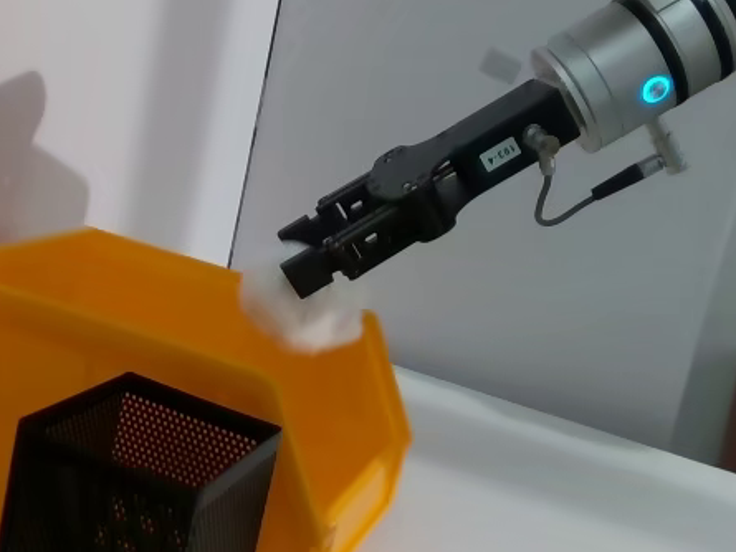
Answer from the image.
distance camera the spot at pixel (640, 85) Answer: about 45.7 cm
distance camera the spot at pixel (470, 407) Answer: about 80.7 cm
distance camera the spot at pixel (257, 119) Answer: about 89.2 cm
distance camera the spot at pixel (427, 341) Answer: about 89.8 cm
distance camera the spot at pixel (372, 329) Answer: about 54.0 cm
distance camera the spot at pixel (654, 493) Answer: about 72.0 cm
